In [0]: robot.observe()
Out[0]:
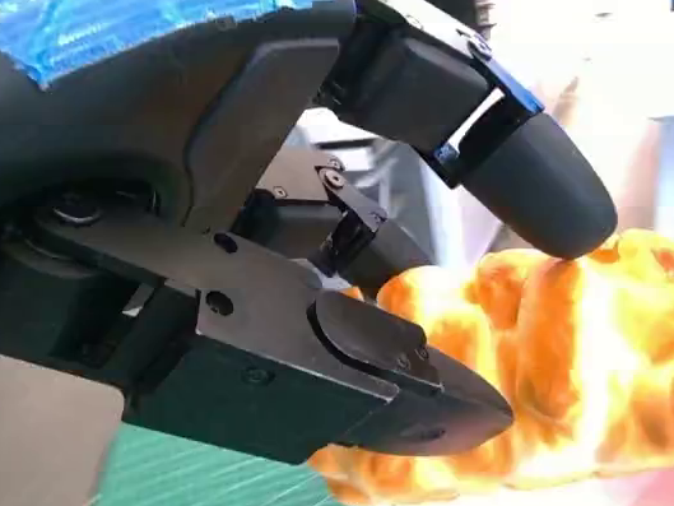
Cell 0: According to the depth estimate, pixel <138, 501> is 39.1 centimetres from the camera.
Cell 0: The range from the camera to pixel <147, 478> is 41.0 centimetres.
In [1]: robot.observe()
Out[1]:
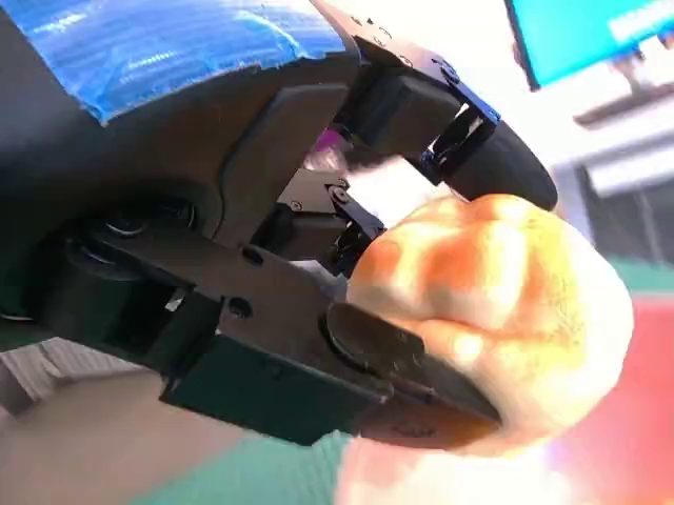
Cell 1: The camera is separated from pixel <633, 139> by 80.0 centimetres.
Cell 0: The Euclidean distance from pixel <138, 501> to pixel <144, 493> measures 0.7 centimetres.
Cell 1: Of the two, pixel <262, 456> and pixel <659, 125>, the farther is pixel <659, 125>.
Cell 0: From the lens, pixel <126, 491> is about 40.2 centimetres away.
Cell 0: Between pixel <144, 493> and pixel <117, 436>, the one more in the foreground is pixel <144, 493>.
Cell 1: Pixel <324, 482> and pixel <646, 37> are 108.0 centimetres apart.
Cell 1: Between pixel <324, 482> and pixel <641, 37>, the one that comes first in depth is pixel <324, 482>.
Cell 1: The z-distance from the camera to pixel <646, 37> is 87.1 centimetres.
